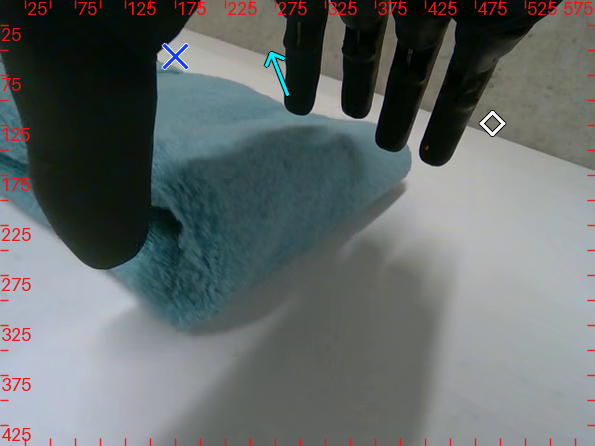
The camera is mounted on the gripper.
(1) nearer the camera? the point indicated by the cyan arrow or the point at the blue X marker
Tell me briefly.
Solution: The point at the blue X marker is in front.
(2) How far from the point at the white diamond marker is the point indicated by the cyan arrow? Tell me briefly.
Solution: My estimate is 43.4 cm.
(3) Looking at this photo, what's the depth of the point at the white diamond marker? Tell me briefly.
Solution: Approximately 56.9 cm.
